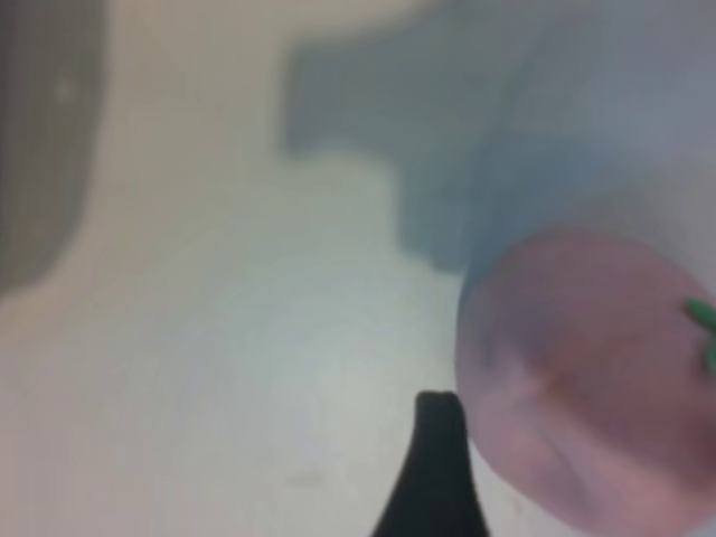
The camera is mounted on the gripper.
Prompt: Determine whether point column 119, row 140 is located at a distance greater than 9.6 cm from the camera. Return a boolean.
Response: True

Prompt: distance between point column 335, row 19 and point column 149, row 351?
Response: Roughly 9.6 cm.

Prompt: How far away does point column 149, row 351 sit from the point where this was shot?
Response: Roughly 15.3 cm.

